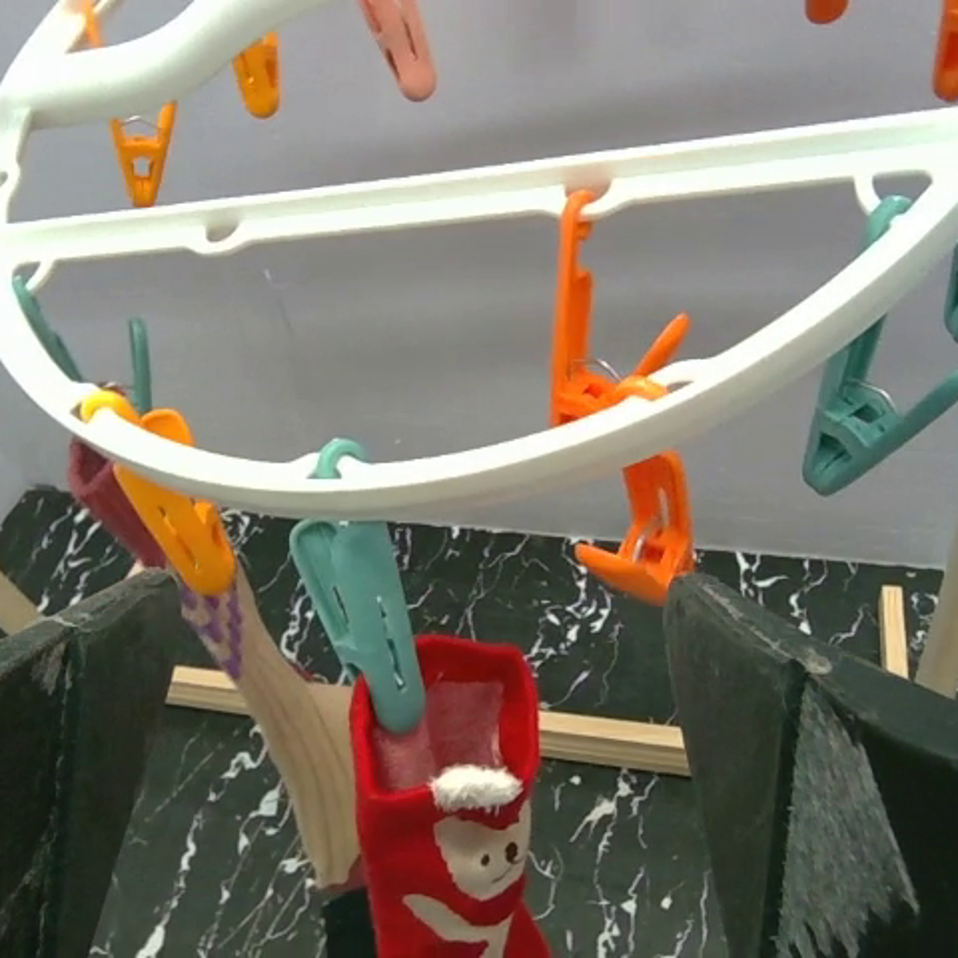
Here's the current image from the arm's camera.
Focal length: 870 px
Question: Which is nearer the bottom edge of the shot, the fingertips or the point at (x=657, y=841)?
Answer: the point at (x=657, y=841)

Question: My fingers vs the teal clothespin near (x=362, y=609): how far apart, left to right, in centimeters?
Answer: 1.6 left

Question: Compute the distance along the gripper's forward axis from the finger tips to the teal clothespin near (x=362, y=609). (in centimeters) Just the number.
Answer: 3.1

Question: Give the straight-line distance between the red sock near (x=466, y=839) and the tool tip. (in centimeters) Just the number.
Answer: 10.0

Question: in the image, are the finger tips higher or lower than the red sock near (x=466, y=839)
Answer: higher

